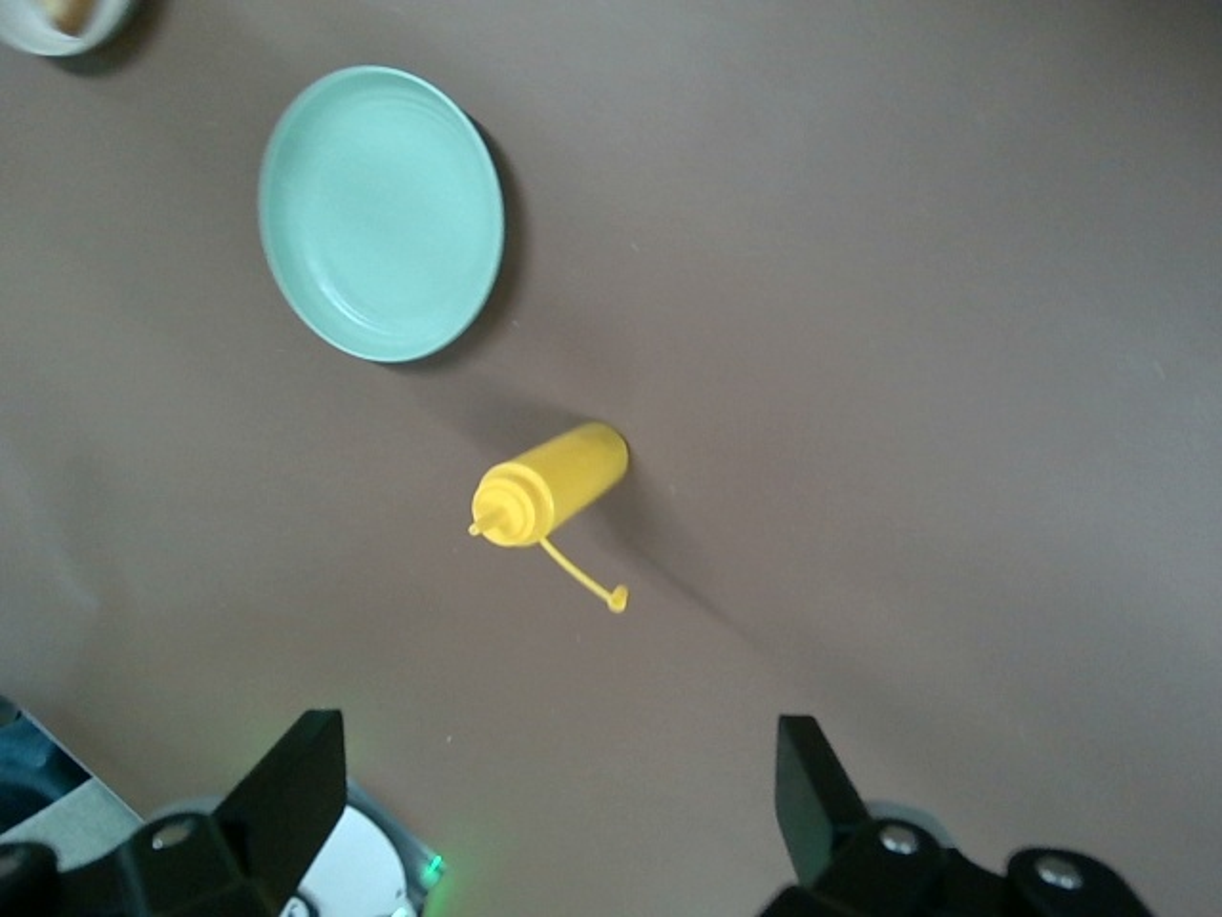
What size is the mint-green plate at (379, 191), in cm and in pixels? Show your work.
Real size ≈ 19.7 cm
Opposite edges: (381, 67), (381, 360)
Size in pixels = 360 - 67 = 293 px
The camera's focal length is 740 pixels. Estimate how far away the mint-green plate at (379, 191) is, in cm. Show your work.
Distance from the camera = focal length × real size / size in pixels = 740 × 19.7 / 293 = 49.8 cm
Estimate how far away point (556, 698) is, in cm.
59.7
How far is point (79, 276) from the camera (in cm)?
65.5
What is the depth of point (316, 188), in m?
0.546
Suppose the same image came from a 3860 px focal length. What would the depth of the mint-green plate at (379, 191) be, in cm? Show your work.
Distance from the camera = focal length × real size / size in pixels = 3860 × 19.7 / 293 = 259.5 cm
